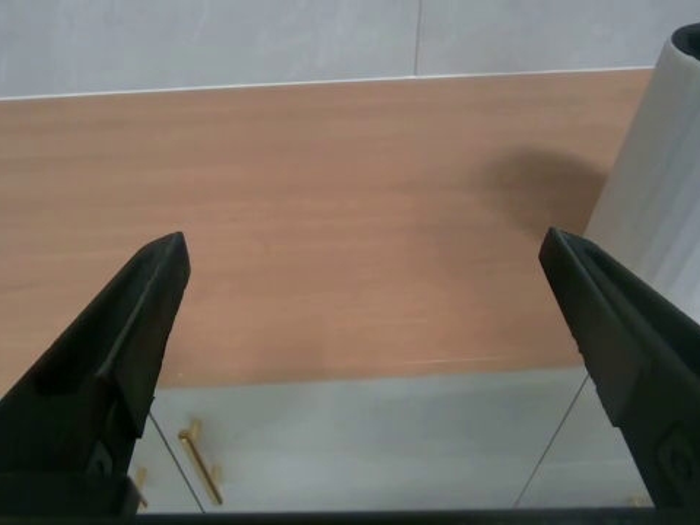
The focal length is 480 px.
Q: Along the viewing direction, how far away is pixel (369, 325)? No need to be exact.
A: Estimated at 392 millimetres.
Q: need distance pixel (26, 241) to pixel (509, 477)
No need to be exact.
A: Approximately 601 millimetres.
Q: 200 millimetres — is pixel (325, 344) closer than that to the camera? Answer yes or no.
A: No.
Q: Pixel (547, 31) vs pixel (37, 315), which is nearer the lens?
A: Going with pixel (37, 315).
